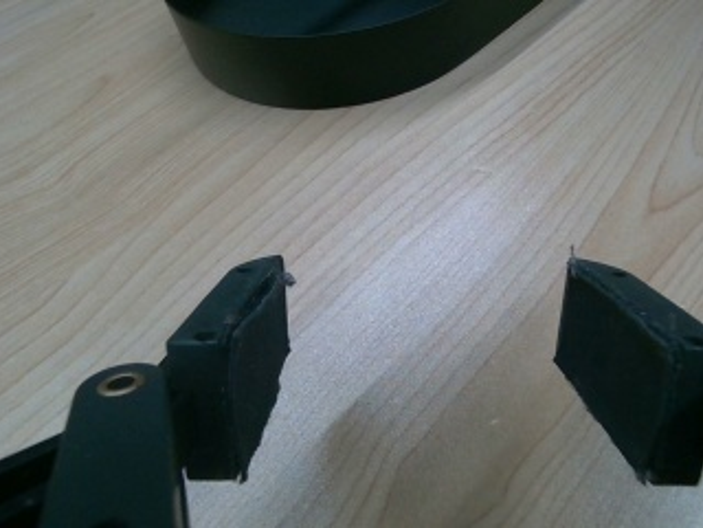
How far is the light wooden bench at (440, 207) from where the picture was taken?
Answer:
Approximately 156 millimeters
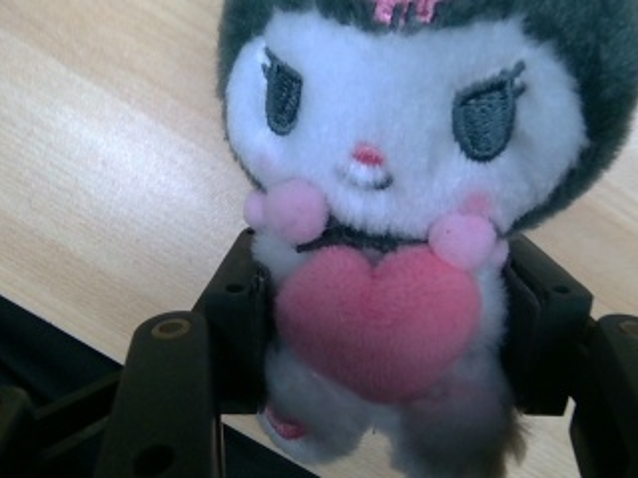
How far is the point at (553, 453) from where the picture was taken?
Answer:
Approximately 163 millimeters
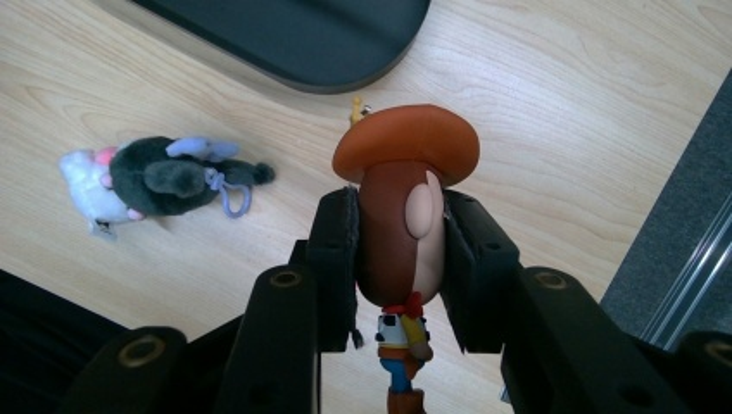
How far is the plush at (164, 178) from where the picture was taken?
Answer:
Approximately 206 millimeters
